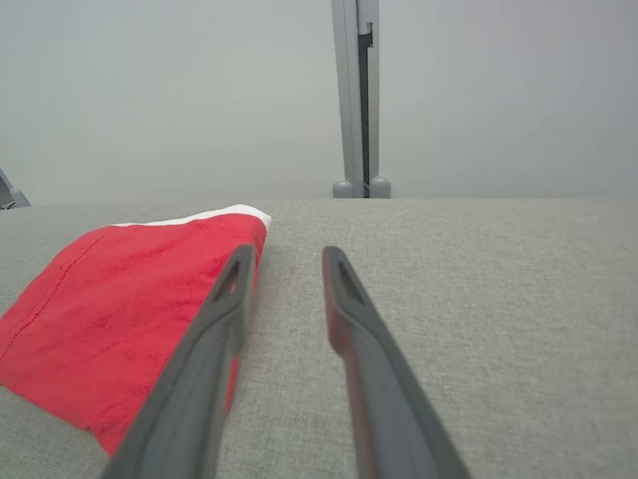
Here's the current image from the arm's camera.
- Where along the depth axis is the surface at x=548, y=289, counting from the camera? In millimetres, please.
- 221 millimeters.
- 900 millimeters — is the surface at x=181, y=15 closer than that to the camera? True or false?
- True.
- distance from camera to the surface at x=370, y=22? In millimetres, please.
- 503 millimeters.
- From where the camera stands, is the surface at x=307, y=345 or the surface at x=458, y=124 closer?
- The surface at x=307, y=345.
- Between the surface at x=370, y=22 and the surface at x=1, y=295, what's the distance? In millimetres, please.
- 578 millimeters.
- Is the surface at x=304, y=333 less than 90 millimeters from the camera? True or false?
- False.
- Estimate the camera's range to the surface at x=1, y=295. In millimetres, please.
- 273 millimeters.
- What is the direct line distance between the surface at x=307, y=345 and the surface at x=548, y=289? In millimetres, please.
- 158 millimeters.
